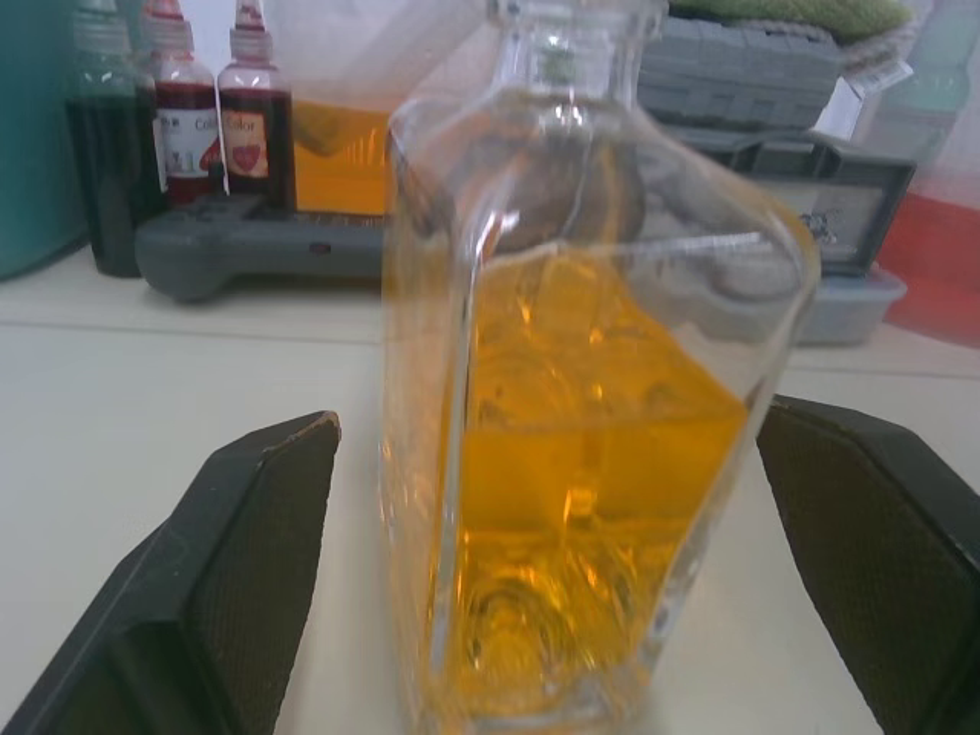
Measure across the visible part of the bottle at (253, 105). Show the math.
Real span: about 3.6 cm
Opposite edges: (221, 108), (290, 102)
Apparent span = sqrt((290 - 221)^2 + (108 - 102)^2) = 69 px
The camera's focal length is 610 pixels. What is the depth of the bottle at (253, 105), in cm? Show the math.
Distance = focal length * real span / apparent span = 610 * 3.6 / 69 = 31.8 cm
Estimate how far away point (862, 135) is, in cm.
35.7
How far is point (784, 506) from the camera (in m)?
0.089
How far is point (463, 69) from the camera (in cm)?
35.3
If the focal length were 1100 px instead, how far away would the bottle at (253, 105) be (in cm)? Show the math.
Distance = focal length * real span / apparent span = 1100 * 3.6 / 69 = 57.4 cm
